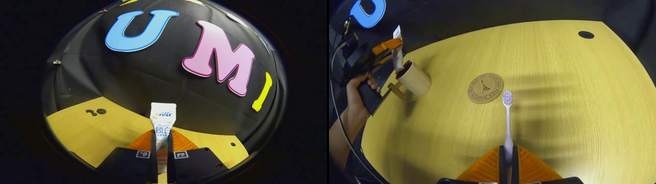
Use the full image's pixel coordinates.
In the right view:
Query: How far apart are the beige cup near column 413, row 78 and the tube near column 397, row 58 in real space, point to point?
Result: 0.086 m
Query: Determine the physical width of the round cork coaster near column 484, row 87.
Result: 0.094 m
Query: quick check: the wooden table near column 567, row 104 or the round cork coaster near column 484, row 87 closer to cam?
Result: the wooden table
